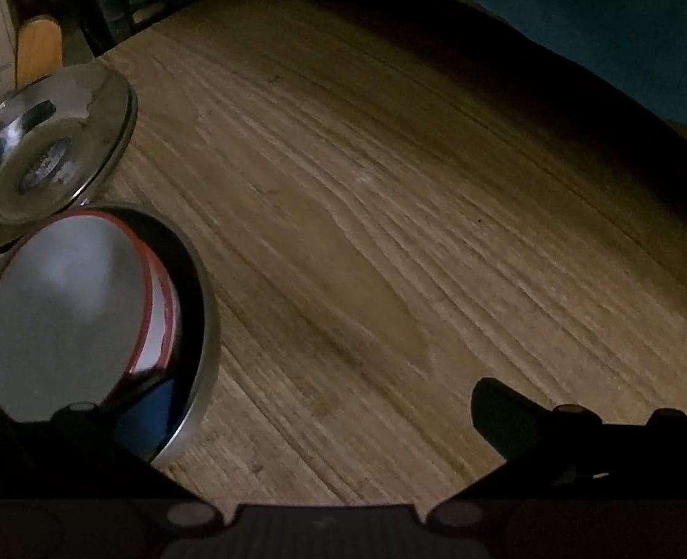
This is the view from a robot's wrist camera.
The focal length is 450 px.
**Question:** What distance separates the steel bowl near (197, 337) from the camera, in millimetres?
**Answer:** Looks like 141 mm.

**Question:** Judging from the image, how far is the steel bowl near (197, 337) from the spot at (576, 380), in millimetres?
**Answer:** My estimate is 154 mm.

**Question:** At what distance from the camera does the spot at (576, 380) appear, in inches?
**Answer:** Roughly 6.8 in.

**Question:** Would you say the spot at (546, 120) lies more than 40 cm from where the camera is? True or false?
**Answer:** False

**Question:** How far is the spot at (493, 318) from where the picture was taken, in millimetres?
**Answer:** I'd say 190 mm.

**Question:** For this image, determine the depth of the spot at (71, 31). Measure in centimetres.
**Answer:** Around 32.7 cm.

